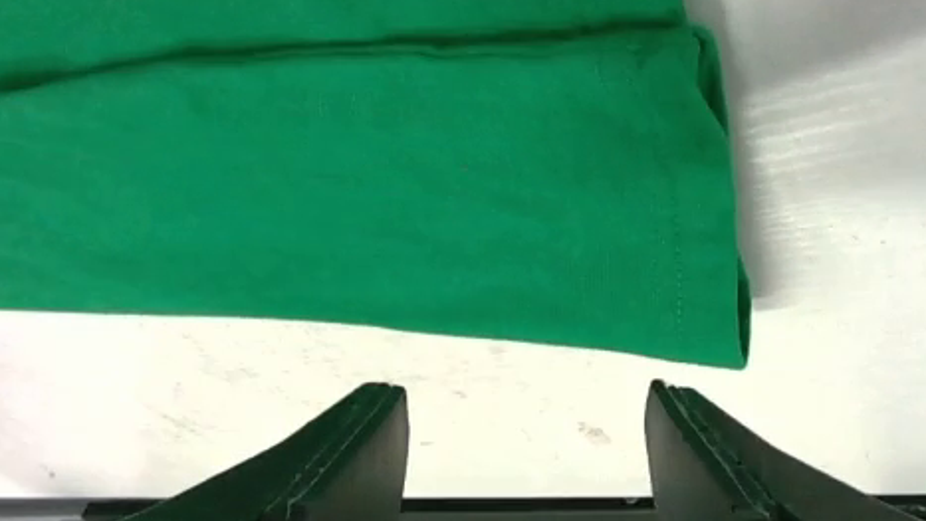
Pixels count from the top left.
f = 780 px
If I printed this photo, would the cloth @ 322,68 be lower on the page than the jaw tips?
No.
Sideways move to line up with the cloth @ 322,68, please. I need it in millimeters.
Estimate: 47 millimeters left.
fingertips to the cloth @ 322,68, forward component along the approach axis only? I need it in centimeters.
8.0 centimeters from the fingertips.
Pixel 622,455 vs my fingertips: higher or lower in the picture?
Pixel 622,455 is lower in the picture.
